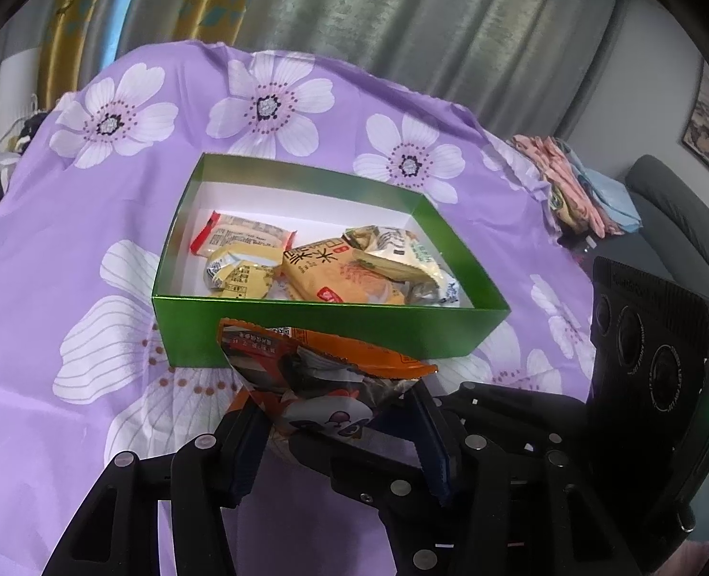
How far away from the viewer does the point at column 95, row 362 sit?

~13.5 cm.

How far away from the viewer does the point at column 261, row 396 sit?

~9.2 cm.

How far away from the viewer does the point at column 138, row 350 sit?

~15.7 cm.

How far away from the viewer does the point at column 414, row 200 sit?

~37.0 cm.

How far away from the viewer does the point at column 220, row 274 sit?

~19.0 cm.

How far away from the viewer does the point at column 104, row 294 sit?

~16.6 cm.

